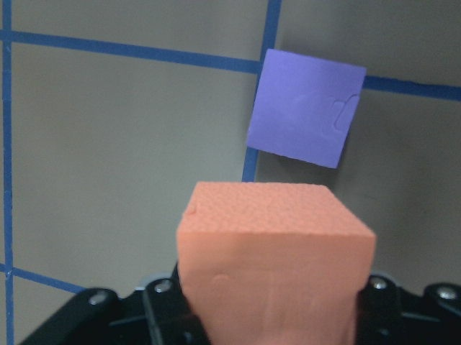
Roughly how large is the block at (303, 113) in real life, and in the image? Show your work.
Physical size ≈ 6.3 cm
Edge pixels: (292, 157), (317, 58)
Size in the image = √((317 - 292)² + (157 - 58)²) = 102 px
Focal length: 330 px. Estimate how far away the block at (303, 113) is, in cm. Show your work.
Depth = focal length × physical size / size in the image = 330 × 6.3 / 102 = 20.4 cm
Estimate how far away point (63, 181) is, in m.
0.325
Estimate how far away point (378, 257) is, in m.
0.272
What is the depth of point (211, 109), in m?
0.283
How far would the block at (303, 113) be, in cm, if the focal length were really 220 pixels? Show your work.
Depth = focal length × physical size / size in the image = 220 × 6.3 / 102 = 13.6 cm
